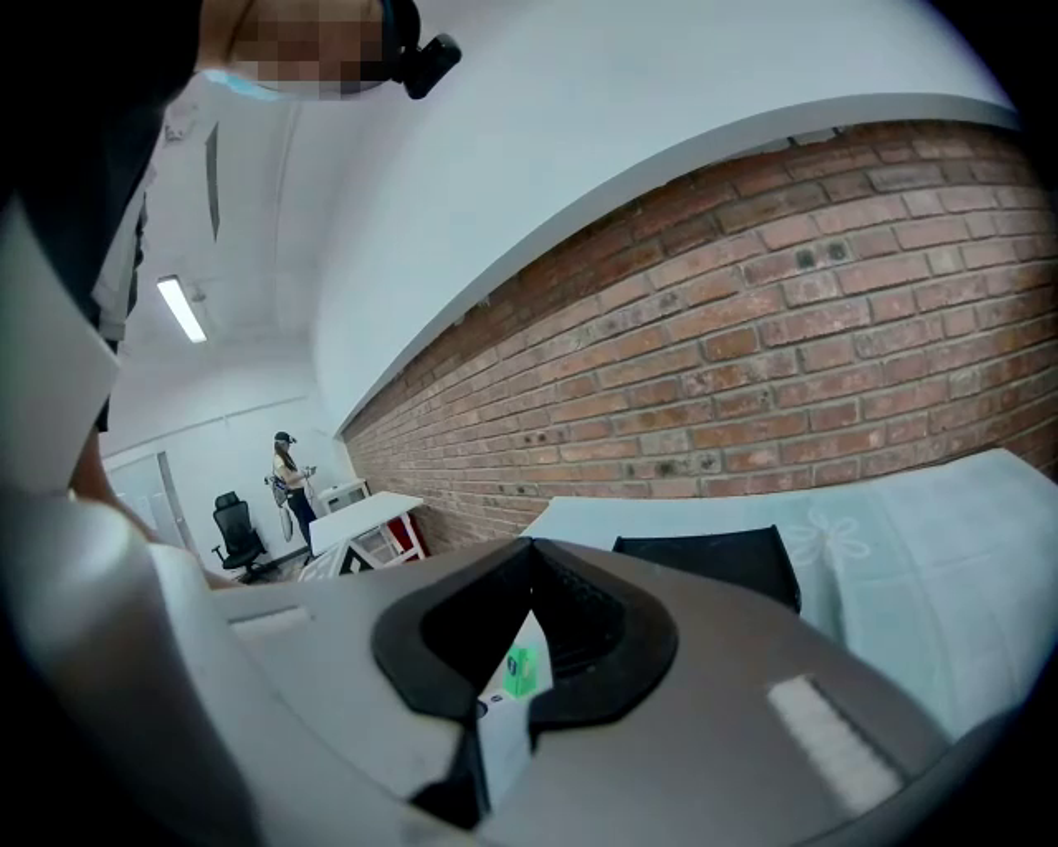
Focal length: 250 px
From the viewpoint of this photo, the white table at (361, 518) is one thousand one hundred eighty-two millimetres away.
